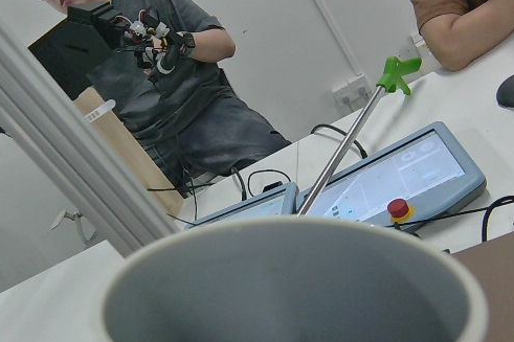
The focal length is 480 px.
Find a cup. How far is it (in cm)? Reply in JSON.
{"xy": [284, 319], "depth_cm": 14.8}
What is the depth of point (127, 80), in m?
1.53
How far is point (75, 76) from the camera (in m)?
1.10
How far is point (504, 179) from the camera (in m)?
0.69
